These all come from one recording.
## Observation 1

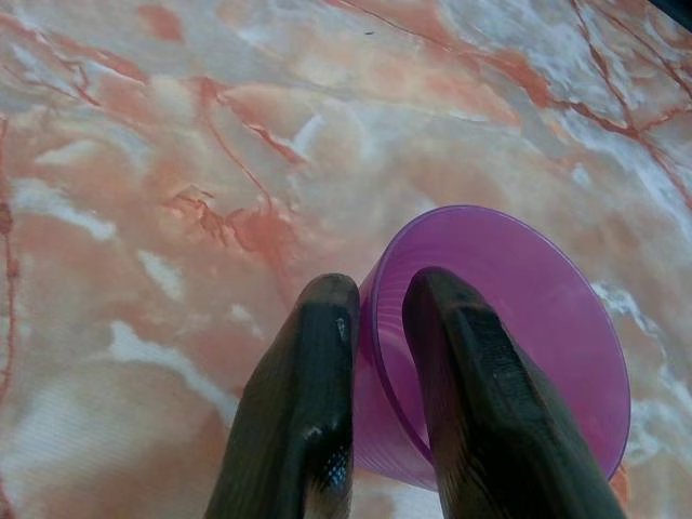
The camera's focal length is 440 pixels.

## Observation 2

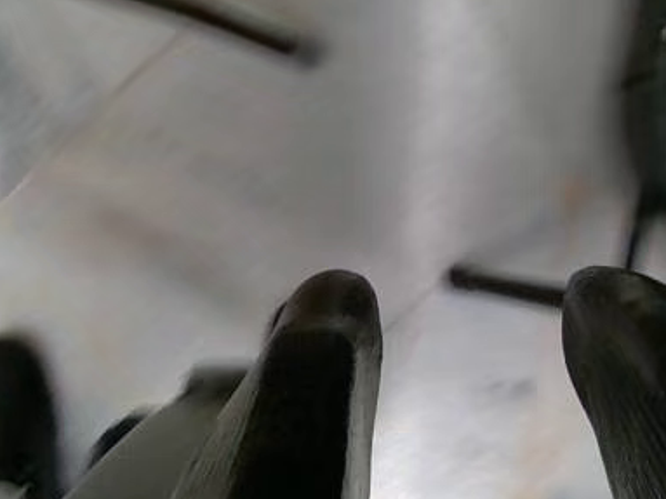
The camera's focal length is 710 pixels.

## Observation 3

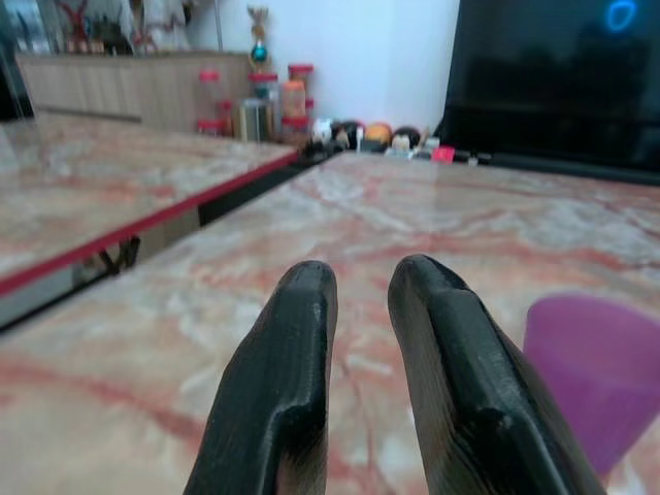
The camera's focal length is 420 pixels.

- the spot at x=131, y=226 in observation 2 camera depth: 65.6 centimetres
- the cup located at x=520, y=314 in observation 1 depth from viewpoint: 13.8 centimetres
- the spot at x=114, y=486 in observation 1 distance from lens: 13.1 centimetres
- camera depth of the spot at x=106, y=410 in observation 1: 13.9 centimetres
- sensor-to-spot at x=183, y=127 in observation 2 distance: 65.0 centimetres
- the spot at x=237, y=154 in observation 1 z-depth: 20.4 centimetres
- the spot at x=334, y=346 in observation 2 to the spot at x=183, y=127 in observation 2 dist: 60.5 centimetres
